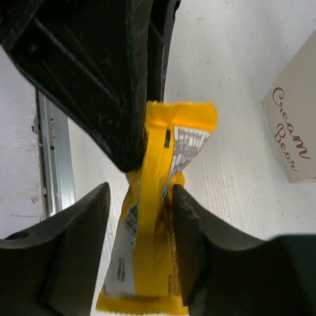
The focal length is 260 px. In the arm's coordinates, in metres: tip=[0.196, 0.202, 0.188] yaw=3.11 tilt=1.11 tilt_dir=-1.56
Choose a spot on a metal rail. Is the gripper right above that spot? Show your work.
Metal rail: at (51, 158)
Going straight down, the gripper lands at: (140, 190)
Gap right in the picture ~ -0.145 m
Gap up in the picture ~ 0.061 m
Picture right, in the arm's axes = (cos(yaw), sin(yaw)) = (cos(3.11), sin(3.11)) = (-1.000, 0.032)
Picture up, in the arm's axes = (-sin(yaw), cos(yaw)) = (-0.032, -1.000)
Move = gap right * picture right + gap up * picture up = -0.145 * (-1.000, 0.032) + 0.061 * (-0.032, -1.000) = (0.143, -0.066) m
Goal = tip + move = (0.196, 0.202) + (0.143, -0.066) = (0.339, 0.136) m
Length of the move = sqrt(0.143**2 + (-0.066)**2) = 0.157 m
Lined up (within 0.02 m)? 0.157 >= 0.02, so no
